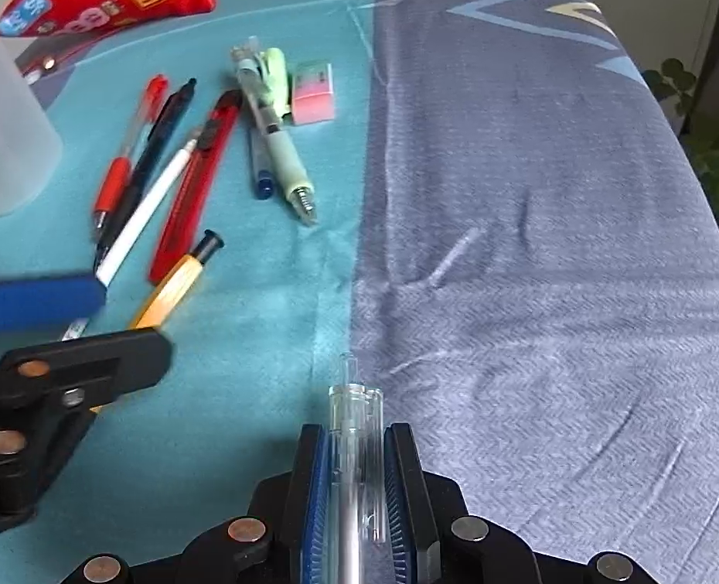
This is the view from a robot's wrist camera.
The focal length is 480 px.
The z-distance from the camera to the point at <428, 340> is 6in.
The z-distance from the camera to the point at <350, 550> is 4in.
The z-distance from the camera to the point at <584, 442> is 5in.
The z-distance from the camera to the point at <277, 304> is 6in.
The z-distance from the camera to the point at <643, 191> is 7in.
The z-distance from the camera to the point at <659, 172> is 7in.
